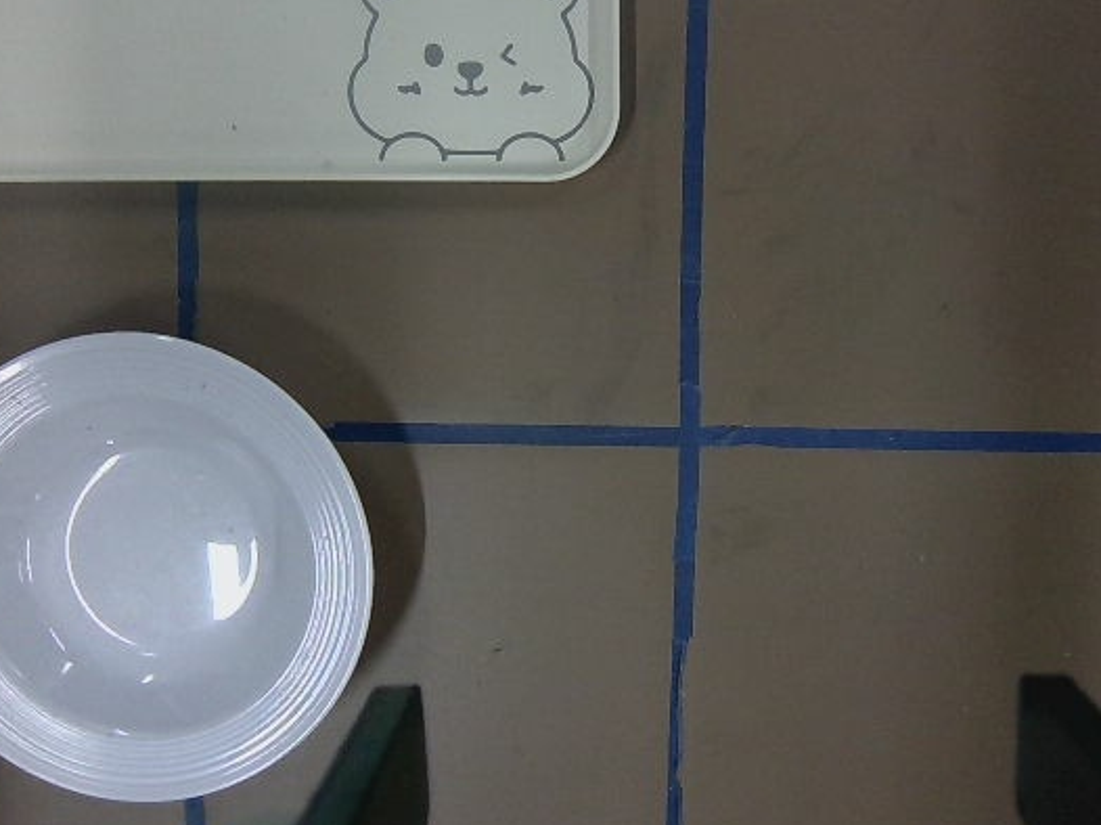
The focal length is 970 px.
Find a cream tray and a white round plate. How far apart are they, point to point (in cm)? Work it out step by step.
Cream tray: pixel (220, 17), depth ≈ 45.6 cm
White round plate: pixel (145, 560), depth ≈ 47.3 cm
Gap across the image ≈ 26.4 cm
Depth gap = 47.3 - 45.6 = 1.7 cm
Total distance = √(gap across the image² + depth gap²) = √(26.4² + 1.7²) = 26.5 cm
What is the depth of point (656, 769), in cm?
49.1
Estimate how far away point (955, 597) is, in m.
0.486
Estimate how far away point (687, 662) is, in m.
0.487
